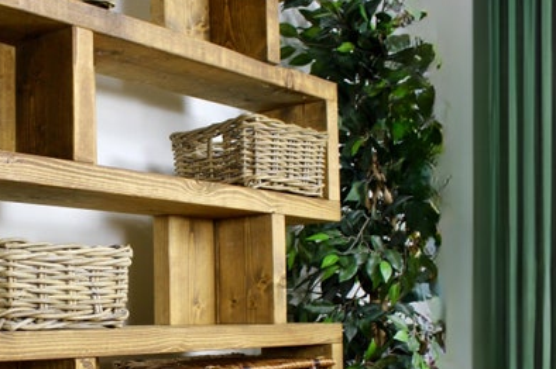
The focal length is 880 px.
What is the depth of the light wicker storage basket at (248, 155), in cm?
192.3
